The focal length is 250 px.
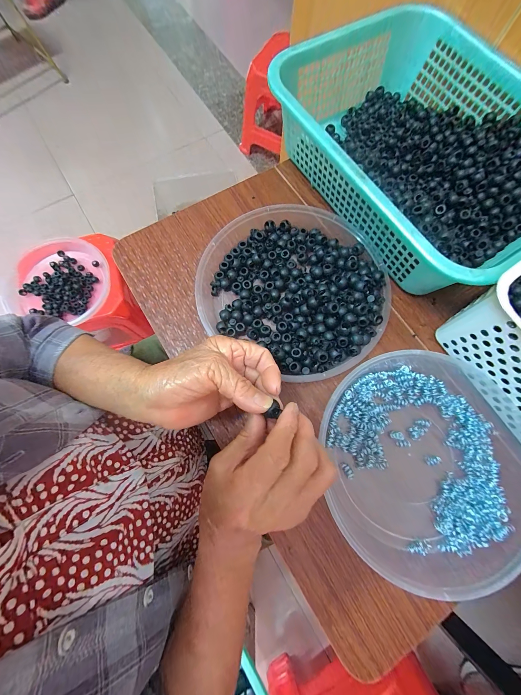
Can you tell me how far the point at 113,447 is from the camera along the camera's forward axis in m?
0.251

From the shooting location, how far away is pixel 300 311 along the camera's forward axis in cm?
32.0

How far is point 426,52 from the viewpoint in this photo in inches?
16.01

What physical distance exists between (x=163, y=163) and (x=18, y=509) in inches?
56.43

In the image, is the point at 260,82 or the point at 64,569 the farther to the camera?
the point at 260,82

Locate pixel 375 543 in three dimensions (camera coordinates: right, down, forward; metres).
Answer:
(0.121, 0.205, 0.266)

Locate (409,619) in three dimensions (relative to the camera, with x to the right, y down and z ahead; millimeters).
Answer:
(149, 272, 254)

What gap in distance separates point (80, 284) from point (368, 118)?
69.5cm

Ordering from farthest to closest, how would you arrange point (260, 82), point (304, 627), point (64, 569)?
point (260, 82), point (304, 627), point (64, 569)

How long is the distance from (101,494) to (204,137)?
1368mm

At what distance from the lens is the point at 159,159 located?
1.201 metres

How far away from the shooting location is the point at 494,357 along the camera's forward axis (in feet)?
0.884

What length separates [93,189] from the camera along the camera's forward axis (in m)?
1.330

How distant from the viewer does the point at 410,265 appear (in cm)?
30.2

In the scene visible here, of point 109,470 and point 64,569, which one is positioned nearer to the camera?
point 64,569

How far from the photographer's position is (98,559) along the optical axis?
0.193 metres

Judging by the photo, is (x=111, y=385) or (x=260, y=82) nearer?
(x=111, y=385)

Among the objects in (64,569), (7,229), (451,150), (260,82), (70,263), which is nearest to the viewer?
(64,569)

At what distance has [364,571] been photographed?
26.5 centimetres

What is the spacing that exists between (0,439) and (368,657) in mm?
377

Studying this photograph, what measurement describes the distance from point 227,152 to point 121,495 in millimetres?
1345

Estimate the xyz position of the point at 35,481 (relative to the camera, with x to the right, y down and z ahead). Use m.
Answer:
(-0.167, 0.100, 0.189)

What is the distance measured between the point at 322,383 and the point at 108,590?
0.884ft
